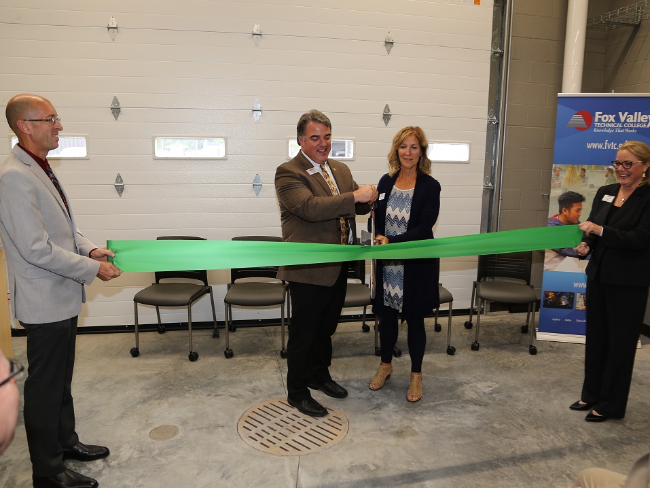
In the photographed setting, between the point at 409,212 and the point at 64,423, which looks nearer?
the point at 64,423

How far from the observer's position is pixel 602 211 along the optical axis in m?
3.16

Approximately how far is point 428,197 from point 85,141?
145 inches

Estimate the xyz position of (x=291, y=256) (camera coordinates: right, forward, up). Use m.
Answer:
(-0.20, 2.80, -0.08)

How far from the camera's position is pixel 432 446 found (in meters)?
2.94

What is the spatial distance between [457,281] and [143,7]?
4666 millimetres

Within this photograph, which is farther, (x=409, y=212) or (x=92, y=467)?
(x=409, y=212)

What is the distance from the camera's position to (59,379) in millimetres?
2441

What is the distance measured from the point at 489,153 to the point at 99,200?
4574 mm

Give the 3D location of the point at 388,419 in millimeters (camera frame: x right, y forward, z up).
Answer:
(453, 3262, -1241)

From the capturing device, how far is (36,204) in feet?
7.47

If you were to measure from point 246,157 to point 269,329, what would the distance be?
195cm

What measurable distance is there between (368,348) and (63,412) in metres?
2.77

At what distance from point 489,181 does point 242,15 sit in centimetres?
347

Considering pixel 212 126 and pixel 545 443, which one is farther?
pixel 212 126

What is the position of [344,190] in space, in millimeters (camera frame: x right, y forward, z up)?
(140, 3270, 379)

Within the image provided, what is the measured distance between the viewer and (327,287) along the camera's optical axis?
3.15m

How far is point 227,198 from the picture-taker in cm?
514

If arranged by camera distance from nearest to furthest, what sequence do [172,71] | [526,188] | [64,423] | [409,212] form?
[64,423] < [409,212] < [172,71] < [526,188]

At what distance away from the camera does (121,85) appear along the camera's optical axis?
189 inches

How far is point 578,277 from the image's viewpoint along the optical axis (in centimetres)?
491

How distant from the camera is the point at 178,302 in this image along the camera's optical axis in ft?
13.9

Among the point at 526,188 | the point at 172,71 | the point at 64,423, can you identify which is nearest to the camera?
the point at 64,423
